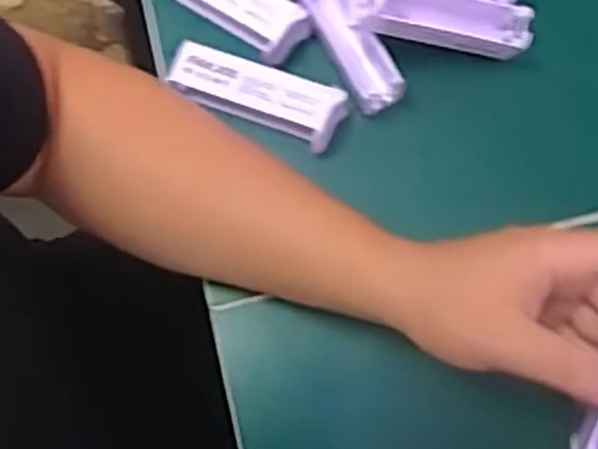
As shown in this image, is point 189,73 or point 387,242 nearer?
point 387,242

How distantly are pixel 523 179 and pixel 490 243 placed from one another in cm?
12.0

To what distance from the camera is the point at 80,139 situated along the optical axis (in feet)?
1.47

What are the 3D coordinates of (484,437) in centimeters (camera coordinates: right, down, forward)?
(10.8, 12.4, 48.4)

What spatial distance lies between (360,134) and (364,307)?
0.439 feet

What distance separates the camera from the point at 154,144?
1.478 feet

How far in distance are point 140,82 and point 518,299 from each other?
235mm

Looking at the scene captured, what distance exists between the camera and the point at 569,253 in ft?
1.29

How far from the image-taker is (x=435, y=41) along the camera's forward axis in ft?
1.63

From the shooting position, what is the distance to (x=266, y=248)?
1.464 ft

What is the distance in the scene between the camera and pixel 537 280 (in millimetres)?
391

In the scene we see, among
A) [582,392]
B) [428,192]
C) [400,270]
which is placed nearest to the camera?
[582,392]

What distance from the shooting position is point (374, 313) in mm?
428

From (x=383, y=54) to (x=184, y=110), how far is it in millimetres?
122

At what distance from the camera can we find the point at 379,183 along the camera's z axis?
20.36 inches

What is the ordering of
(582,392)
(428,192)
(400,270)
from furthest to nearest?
(428,192)
(400,270)
(582,392)

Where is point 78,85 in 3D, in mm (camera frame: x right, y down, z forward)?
(-119, -75, 459)

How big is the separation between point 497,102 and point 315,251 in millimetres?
167

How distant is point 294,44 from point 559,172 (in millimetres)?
181

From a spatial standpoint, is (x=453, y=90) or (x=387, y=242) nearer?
(x=387, y=242)

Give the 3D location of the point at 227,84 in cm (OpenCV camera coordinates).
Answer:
(-4.2, -8.2, 49.9)

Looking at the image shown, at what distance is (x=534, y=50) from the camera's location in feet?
1.70

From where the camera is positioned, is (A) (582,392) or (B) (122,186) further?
(B) (122,186)
